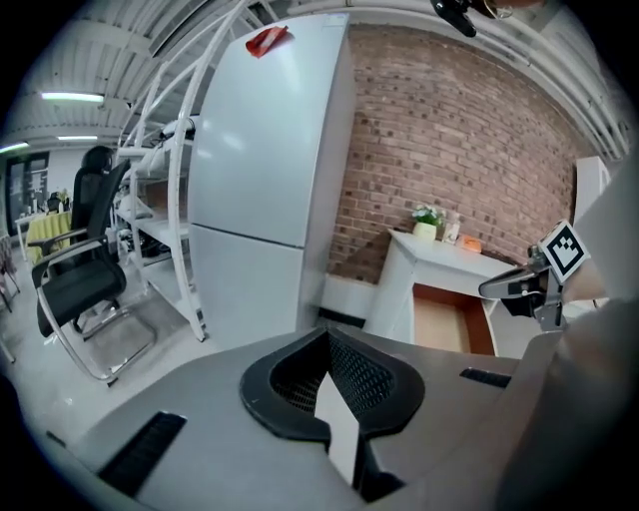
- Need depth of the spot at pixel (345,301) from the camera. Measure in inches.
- 40.2 in.
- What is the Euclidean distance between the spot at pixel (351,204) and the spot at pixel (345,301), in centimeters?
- 65.5 cm.
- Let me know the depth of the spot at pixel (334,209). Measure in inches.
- 30.1 in.
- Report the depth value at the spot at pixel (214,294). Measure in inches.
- 21.1 in.
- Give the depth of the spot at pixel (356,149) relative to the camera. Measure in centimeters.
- 79.2 cm.
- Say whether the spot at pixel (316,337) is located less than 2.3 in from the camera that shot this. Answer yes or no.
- No.
